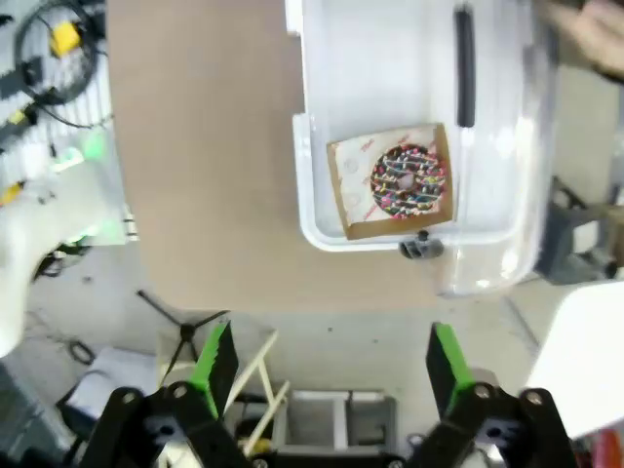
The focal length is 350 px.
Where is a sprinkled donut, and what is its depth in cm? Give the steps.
Pixel: (408, 177)
Edge pixels: (370, 181), (445, 181)
Apparent size = 445 - 370 = 75 px
True size ≈ 9.2 cm
Distance from the camera = focal length · true size / apparent size = 350 · 9.2 / 75 = 42.9 cm
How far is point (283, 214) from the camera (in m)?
0.473
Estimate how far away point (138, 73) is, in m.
0.394
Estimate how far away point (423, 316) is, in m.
1.585
